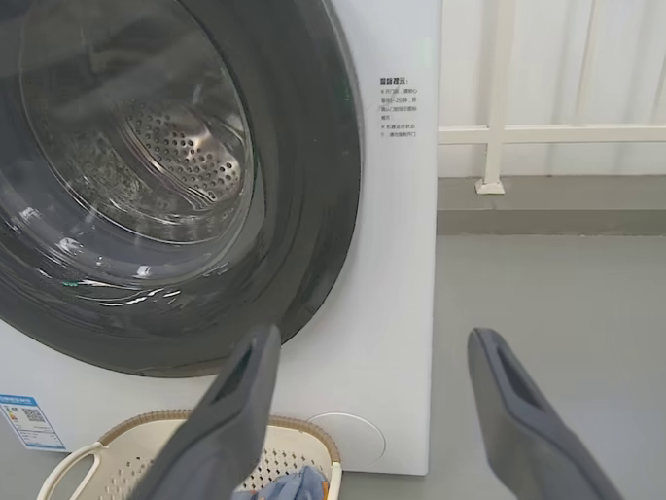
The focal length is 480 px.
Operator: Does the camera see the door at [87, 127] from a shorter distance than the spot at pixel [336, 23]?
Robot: No
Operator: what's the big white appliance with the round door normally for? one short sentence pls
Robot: It's normally used for washing clothes.
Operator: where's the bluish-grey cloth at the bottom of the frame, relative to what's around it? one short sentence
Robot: The bluish-grey cloth is in the cream basket.
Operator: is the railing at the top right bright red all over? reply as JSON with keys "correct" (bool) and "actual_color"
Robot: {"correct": false, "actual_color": "off-white"}
